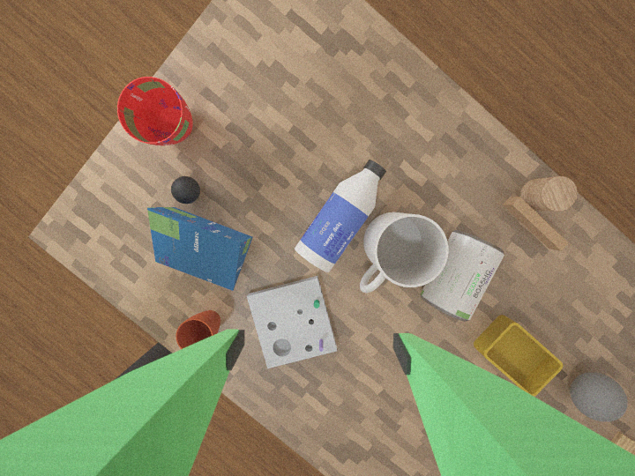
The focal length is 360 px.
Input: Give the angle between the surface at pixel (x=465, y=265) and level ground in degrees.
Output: 25 degrees
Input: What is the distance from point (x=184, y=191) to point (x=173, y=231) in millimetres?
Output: 60 mm
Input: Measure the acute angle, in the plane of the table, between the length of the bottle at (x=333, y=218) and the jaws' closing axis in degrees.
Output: 57 degrees
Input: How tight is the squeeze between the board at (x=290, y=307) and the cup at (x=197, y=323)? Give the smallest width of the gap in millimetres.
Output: 49 mm
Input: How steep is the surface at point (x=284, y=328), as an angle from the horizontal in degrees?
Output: 0 degrees
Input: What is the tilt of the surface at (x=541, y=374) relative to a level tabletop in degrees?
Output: 90 degrees
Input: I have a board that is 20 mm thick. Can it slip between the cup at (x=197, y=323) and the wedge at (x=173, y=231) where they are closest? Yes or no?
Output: yes
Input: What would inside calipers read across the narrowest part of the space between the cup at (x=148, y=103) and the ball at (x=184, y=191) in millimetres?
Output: 45 mm
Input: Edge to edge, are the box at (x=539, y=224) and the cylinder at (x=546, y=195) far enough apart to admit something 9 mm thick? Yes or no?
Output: no
